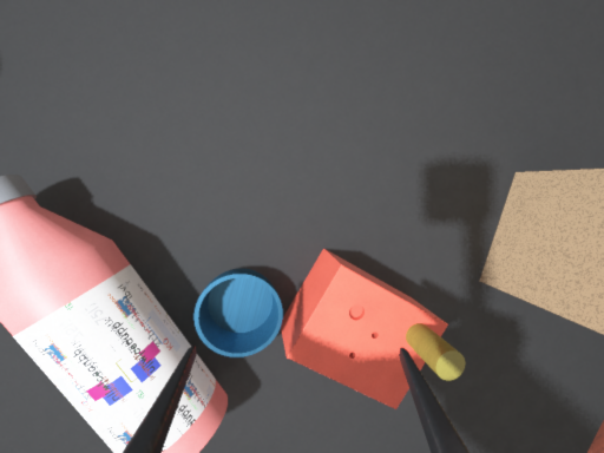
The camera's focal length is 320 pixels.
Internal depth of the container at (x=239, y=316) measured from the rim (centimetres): 2.5
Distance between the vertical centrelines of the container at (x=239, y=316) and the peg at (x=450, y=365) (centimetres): 11.5
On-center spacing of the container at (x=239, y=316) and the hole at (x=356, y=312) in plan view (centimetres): 7.3
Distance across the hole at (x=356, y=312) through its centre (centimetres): 1.0
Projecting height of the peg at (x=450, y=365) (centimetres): 3.5
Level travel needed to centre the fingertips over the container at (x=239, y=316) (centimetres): 3.4
